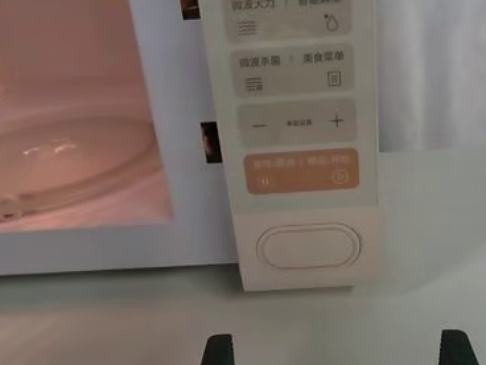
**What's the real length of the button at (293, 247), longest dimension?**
58 millimeters

